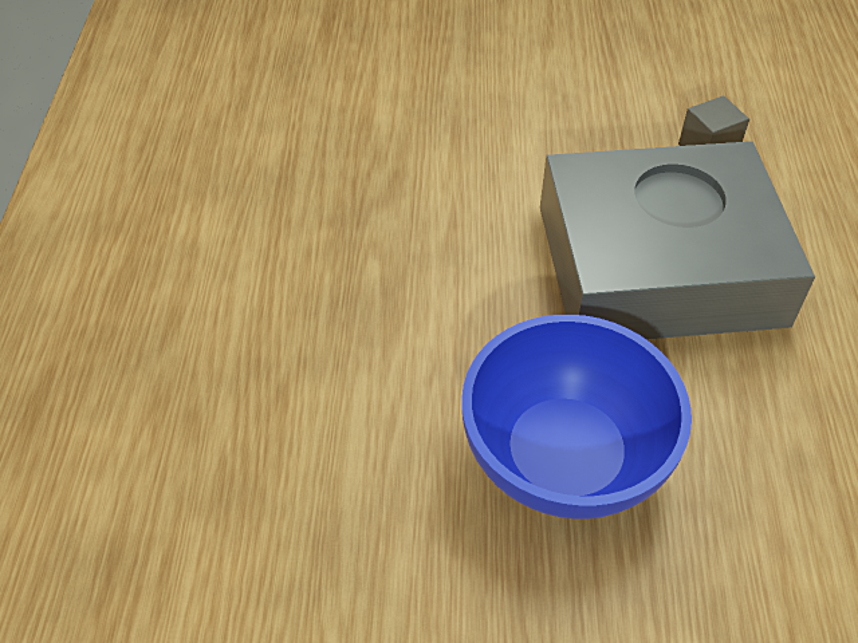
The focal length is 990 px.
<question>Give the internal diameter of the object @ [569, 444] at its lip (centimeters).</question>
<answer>about 8.8 centimetres</answer>
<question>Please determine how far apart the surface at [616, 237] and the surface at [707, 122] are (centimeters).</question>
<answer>about 12.0 centimetres</answer>
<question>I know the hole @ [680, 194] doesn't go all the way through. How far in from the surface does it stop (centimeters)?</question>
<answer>about 0.6 centimetres</answer>
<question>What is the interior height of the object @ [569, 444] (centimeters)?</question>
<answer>about 3.4 centimetres</answer>
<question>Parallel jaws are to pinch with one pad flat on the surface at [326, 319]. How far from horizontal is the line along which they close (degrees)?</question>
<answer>about 90 degrees</answer>
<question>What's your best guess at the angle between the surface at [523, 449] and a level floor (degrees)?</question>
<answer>about 0 degrees</answer>
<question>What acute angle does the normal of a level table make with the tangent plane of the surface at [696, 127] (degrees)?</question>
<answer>about 1 degree</answer>
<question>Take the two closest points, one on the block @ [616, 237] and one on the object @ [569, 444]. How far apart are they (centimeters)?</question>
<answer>about 1.5 centimetres</answer>
